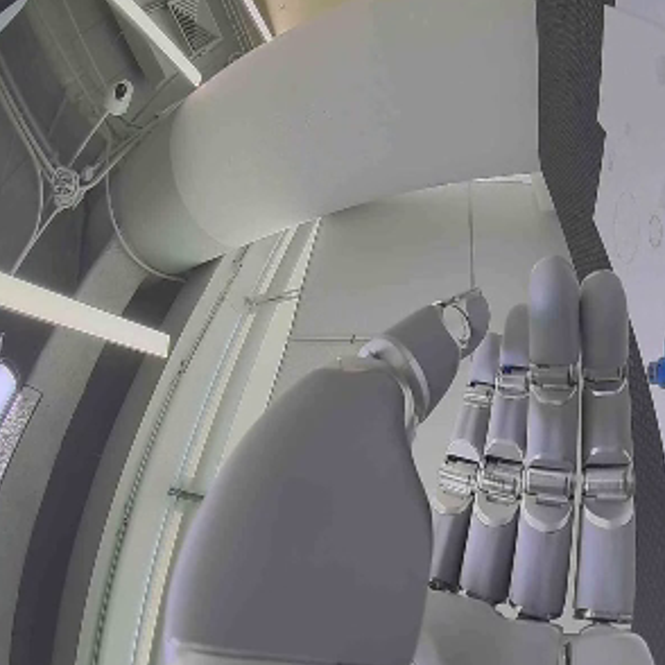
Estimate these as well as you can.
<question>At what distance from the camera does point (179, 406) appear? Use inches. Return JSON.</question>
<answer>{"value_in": 65}</answer>
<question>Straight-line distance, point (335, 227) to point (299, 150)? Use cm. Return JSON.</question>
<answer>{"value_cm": 50}</answer>
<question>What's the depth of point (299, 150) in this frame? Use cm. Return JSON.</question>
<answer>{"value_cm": 116}</answer>
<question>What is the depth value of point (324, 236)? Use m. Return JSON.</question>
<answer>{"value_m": 1.61}</answer>
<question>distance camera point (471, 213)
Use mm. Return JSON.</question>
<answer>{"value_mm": 1269}</answer>
